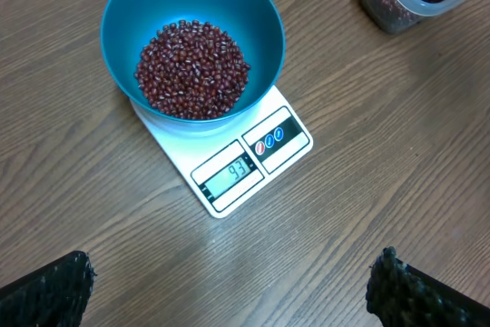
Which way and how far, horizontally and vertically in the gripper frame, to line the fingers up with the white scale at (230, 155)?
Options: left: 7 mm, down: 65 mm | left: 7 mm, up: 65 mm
left: 7 mm, down: 65 mm

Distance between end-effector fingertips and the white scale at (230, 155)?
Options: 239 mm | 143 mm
239 mm

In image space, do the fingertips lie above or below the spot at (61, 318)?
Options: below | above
above

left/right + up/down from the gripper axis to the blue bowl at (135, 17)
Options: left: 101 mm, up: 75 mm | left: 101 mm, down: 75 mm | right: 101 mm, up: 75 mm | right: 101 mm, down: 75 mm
left: 101 mm, up: 75 mm

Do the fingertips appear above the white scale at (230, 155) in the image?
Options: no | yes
no

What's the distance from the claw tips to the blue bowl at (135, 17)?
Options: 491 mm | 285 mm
285 mm

